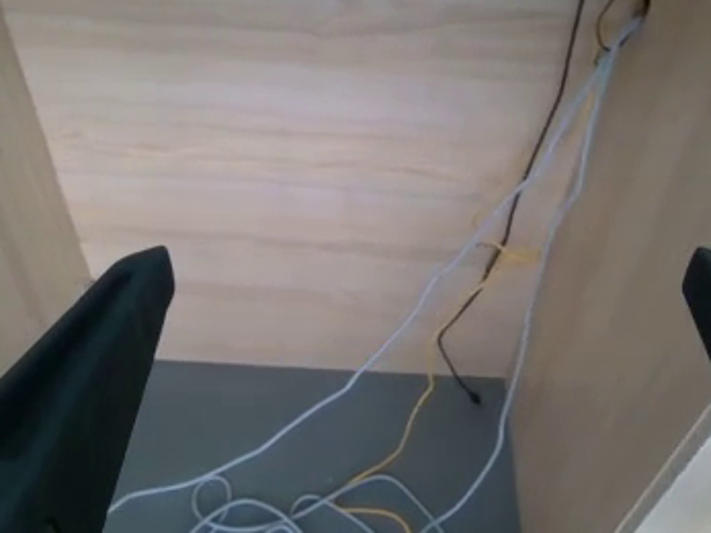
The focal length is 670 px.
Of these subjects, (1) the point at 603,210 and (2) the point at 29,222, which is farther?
(2) the point at 29,222

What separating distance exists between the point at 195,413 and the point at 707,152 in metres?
0.91

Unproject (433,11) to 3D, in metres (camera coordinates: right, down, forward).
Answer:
(0.091, -0.294, 0.828)

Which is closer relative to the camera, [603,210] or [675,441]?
[675,441]

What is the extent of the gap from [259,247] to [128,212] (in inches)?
7.78

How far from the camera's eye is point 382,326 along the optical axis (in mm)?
1198

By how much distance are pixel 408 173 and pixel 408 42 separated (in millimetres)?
190

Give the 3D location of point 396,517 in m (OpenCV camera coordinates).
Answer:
(0.060, 0.377, 1.027)

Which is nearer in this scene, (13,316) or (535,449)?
(13,316)

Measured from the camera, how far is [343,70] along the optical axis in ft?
2.91

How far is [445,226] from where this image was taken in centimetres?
103.9

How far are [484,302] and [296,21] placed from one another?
531 millimetres

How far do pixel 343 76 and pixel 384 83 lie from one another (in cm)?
5.2

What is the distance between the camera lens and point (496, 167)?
961 mm

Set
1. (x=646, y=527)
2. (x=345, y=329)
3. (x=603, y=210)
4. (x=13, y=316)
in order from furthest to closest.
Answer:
(x=345, y=329), (x=13, y=316), (x=603, y=210), (x=646, y=527)

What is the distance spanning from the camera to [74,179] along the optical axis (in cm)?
102.1

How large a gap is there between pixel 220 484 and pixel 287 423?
0.491 ft

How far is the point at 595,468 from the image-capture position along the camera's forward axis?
80.9 centimetres

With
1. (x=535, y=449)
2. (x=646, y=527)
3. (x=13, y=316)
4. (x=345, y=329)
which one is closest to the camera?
(x=646, y=527)

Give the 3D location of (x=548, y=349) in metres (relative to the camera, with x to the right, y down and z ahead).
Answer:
(0.283, 0.125, 1.017)

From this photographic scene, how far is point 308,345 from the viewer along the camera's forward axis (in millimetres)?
1238

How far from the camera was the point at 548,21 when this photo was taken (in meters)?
0.82

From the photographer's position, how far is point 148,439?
1169 mm
